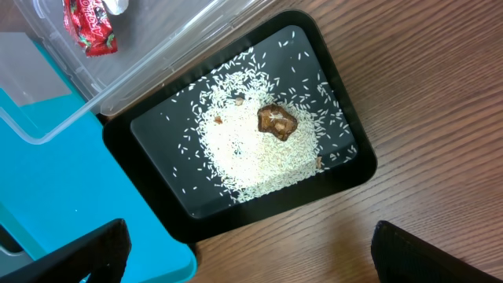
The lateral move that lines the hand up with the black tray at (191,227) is 8.3 centimeters left.
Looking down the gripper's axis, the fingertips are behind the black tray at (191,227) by 20.4 centimeters.
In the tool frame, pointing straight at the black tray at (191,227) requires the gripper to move down.
